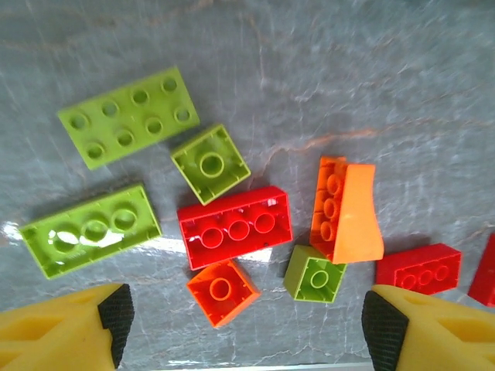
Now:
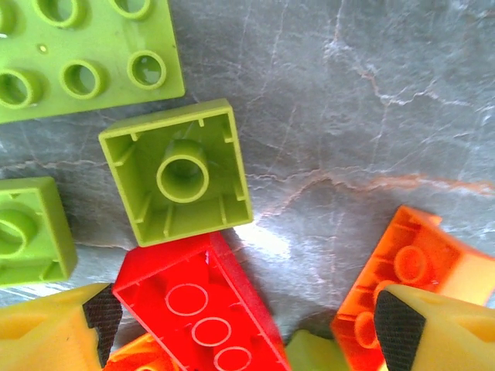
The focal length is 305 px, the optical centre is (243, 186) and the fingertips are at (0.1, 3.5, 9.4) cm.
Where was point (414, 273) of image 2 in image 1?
[336, 188]
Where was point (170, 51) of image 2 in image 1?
[189, 103]
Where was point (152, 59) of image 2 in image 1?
[183, 109]
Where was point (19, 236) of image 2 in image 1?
[132, 217]
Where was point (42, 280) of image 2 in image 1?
[148, 239]
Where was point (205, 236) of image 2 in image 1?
[231, 190]
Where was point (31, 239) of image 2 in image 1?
[139, 218]
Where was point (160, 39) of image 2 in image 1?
[184, 99]
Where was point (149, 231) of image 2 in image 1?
[204, 196]
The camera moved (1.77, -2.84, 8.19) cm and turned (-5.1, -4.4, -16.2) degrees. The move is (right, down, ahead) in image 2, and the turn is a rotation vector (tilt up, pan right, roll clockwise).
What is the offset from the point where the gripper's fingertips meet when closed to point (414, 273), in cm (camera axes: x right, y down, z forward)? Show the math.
In image 1: (336, 188)
Lens distortion: small
Corrected for the turn = (336, 188) rotated by (5.1, 4.4, 16.2) degrees = (361, 191)
Disparity in y = 191 − 273 = -82 px
Pixels from centre = 191 − 186 = 5 px
Depth = (focal length × move down − pixels from centre × move ahead) ÷ disparity = (305 × (-2.84) − 5 × 8.19) ÷ (-82) = (-866.2 − 40.95) ÷ (-82) = -907.15 ÷ (-82) = 11.1 cm
Right of the camera = (x − centre x) × depth ÷ focal length = (414 − 243) × 11.1 ÷ 305 = 6.2 cm
Down from the camera = (y − centre y) × depth ÷ focal length = (273 − 186) × 11.1 ÷ 305 = 3.2 cm
Offset = (right, down, depth) − fingertips = (6.2, 3.2, 11.1) − (0.1, 3.5, 9.4) = (6.1, -0.3, 1.7) cm
If I closed now, would that point be between the fingertips? no
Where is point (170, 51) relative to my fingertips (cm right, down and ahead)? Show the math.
In image 1: (189, 103)
Lens distortion: small
Corrected for the turn = (189, 103) rotated by (5.1, 4.4, 16.2) degrees = (241, 65)
Disparity in x = 241 − 170 = 71 px
Pixels from centre = 241 − 243 = -2 px
Depth = (focal length × move right − pixels from centre × move ahead) ÷ disparity = (305 × 1.77 − (-2) × 8.19) ÷ 71 = (539.85 − (-16.38)) ÷ 71 = 556.23 ÷ 71 = 7.8 cm
Right of the camera = (x − centre x) × depth ÷ focal length = (170 − 243) × 7.8 ÷ 305 = -1.9 cm
Down from the camera = (y − centre y) × depth ÷ focal length = (51 − 186) × 7.8 ÷ 305 = -3.5 cm
Offset = (right, down, depth) − fingertips = (-1.9, -3.5, 7.8) − (0.1, 3.5, 9.4) = (-2.0, -7.0, -1.6) cm
If I closed now, would that point be between the fingertips? no
